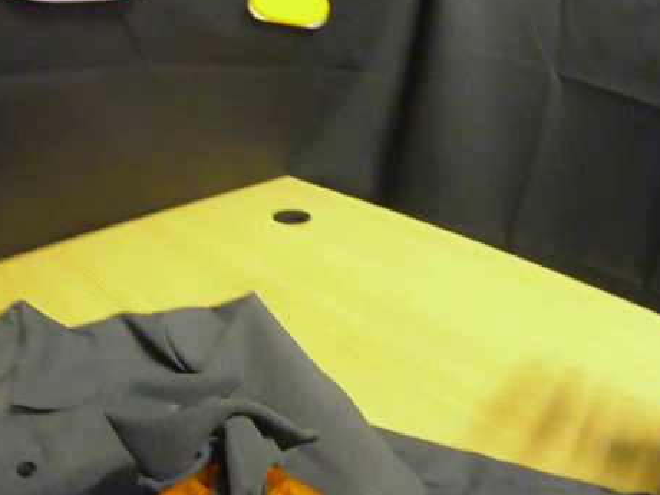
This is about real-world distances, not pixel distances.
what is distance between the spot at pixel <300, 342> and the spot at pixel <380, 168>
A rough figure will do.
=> 50 cm.
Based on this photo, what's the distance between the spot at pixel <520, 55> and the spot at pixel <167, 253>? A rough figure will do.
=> 65 cm.
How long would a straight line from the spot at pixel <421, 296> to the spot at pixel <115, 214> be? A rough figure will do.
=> 37 cm.
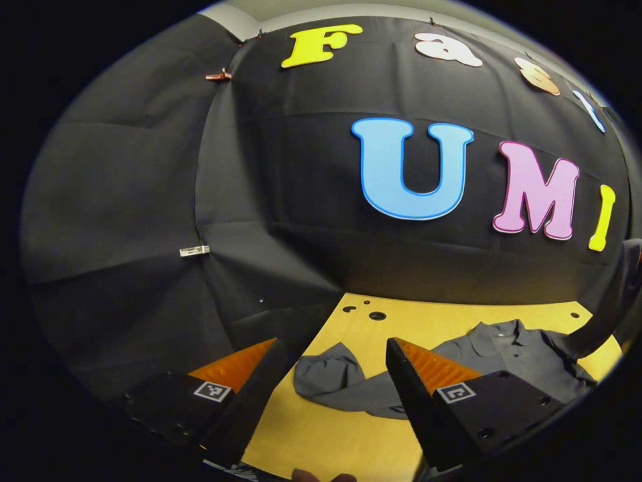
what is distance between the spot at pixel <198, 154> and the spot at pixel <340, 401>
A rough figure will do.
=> 84 cm.
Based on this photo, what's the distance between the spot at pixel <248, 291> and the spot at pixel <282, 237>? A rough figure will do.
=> 24 cm.
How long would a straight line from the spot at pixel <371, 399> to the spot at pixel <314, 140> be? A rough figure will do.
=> 72 cm.
